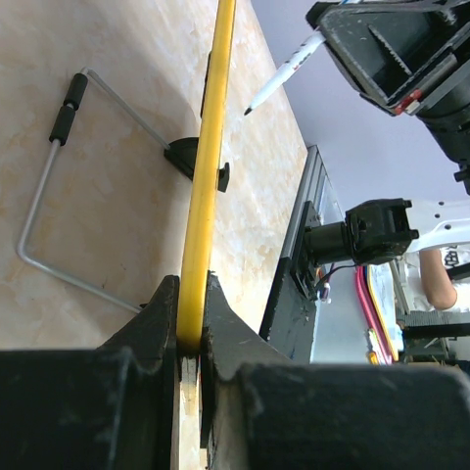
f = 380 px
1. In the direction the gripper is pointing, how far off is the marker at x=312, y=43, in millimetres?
191 millimetres
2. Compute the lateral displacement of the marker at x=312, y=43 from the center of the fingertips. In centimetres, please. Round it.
9 centimetres right
